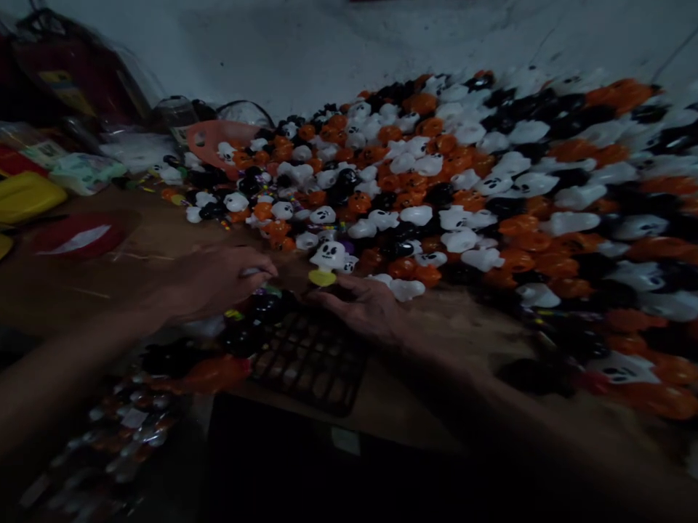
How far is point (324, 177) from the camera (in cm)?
38.6

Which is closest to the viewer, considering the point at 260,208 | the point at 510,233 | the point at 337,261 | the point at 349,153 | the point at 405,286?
the point at 337,261

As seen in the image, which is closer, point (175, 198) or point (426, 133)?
point (426, 133)

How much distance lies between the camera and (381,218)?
34.1 cm

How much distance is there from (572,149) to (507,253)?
0.657 ft

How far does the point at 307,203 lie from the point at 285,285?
192 millimetres

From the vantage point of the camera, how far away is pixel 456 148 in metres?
0.391

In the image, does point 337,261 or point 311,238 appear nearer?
point 337,261

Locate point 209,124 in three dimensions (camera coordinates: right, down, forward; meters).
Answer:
(-0.301, -0.395, 0.443)

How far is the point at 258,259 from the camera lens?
212 mm

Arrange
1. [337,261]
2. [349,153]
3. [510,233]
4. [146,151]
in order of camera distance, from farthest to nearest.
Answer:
[146,151] → [349,153] → [510,233] → [337,261]

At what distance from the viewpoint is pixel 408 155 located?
37.3 centimetres

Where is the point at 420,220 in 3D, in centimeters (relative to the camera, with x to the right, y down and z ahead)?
(9.8, -7.9, 35.1)

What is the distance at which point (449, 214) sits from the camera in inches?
13.96

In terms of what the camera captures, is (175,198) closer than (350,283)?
No

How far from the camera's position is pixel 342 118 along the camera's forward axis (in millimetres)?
471

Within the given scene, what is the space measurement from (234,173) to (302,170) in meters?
0.157

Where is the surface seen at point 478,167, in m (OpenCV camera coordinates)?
(0.187, -0.186, 0.378)

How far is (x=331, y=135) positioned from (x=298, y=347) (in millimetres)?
513

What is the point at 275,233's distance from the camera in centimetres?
35.4

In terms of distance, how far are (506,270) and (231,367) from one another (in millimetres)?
350

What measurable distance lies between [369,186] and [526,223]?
0.216 metres

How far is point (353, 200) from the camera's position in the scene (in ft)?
1.184
